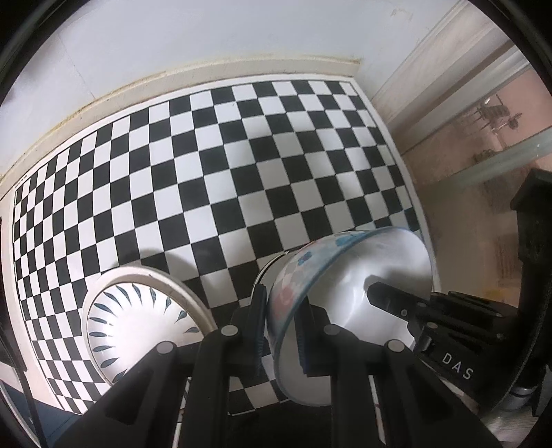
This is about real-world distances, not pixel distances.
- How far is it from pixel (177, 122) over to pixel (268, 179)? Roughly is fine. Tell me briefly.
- The distance separating pixel (177, 122) and pixel (268, 179) is roughly 21 cm.
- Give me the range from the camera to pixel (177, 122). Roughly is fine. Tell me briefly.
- From the lens, pixel (177, 122) is about 33 cm away.
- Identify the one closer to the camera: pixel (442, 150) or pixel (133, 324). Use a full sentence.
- Between pixel (442, 150) and pixel (133, 324), the lens is nearest to pixel (133, 324).
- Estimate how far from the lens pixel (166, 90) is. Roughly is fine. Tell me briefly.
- Pixel (166, 90) sits 32 cm from the camera.
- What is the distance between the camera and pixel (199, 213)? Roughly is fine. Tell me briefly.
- The distance between the lens and pixel (199, 213) is 31 cm.
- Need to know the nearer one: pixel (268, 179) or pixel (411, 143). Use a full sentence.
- Of pixel (268, 179) and pixel (411, 143), the shallower in depth is pixel (268, 179).
